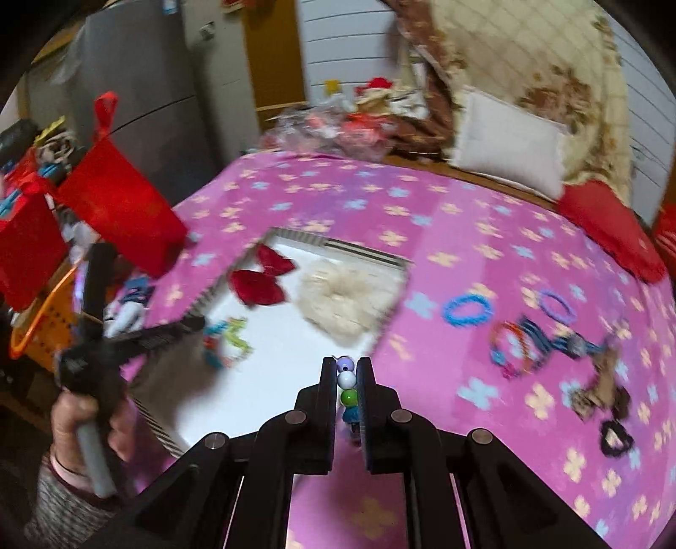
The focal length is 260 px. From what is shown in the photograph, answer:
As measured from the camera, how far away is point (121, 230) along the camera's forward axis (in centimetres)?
29.0

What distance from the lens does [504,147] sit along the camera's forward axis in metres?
0.61

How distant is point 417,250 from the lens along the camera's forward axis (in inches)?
15.49

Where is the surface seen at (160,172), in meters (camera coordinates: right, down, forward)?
(-0.888, -0.626, 0.947)

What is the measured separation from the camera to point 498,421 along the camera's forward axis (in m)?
0.21

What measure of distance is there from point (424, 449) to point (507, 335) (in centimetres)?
29.0

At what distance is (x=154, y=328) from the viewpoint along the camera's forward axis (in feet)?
0.55

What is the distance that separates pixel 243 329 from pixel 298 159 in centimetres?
60.8

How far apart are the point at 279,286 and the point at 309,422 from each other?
0.28 meters

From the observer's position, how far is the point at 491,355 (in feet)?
0.87

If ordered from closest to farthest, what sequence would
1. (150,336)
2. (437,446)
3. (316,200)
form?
(437,446) → (150,336) → (316,200)

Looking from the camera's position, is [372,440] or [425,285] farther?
[425,285]

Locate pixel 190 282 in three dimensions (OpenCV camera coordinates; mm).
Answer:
(-250, -29, 384)

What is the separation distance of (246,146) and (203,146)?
1.098 ft

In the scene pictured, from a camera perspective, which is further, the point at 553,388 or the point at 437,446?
the point at 553,388

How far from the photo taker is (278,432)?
71 millimetres

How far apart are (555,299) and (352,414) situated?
388 millimetres

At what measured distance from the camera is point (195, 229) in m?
0.49

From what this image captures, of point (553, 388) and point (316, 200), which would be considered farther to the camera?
point (316, 200)

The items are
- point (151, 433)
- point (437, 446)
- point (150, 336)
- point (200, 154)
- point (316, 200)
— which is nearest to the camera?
point (437, 446)

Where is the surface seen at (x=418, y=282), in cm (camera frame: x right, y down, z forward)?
(10.8, -2.4, 34.9)

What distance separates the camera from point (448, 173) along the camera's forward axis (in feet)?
2.27

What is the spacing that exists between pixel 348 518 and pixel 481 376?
0.20m
